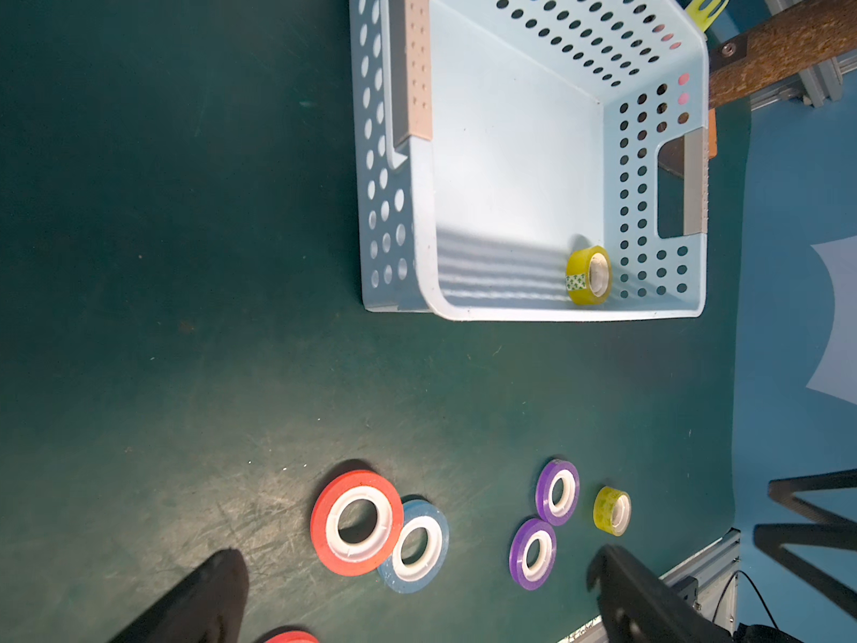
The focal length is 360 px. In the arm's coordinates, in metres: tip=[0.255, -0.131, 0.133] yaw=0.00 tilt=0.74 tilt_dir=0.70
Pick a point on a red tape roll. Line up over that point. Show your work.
Red tape roll: at (349, 559)
Spot straight below the gripper: (295, 436)
Gap right in the picture ≈ 0.027 m
Gap up in the picture ≈ -0.069 m
Picture right, in the arm's axes = (cos(yaw), sin(yaw)) = (cos(0.00), sin(0.00)) = (1.000, 0.000)
Picture up, in the arm's axes = (-sin(yaw), cos(yaw)) = (0.000, 1.000)
Move = gap right × picture right + gap up × picture up = 0.027 × (1.000, 0.000) + (-0.069) × (0.000, 1.000) = (0.027, -0.069) m
Goal = tip + move = (0.255, -0.131) + (0.027, -0.069) = (0.282, -0.200) m
Distance to move = √(0.027² + (-0.069)²) = 0.074 m
Lined up before the move (within 0.02 m)? 0.074 ≥ 0.02, so no
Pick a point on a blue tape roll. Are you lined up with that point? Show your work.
Blue tape roll: at (406, 579)
Spot straight below the gripper: (295, 436)
Gap right in the picture ≈ 0.067 m
Gap up in the picture ≈ -0.097 m
Picture right, in the arm's axes = (cos(yaw), sin(yaw)) = (cos(0.00), sin(0.00)) = (1.000, 0.000)
Picture up, in the arm's axes = (-sin(yaw), cos(yaw)) = (0.000, 1.000)
Move = gap right × picture right + gap up × picture up = 0.067 × (1.000, 0.000) + (-0.097) × (0.000, 1.000) = (0.067, -0.097) m
Goal = tip + move = (0.255, -0.131) + (0.067, -0.097) = (0.322, -0.228) m
Distance to move = √(0.067² + (-0.097)²) = 0.118 m
Lined up (within 0.02 m)? 0.118 ≥ 0.02, so no
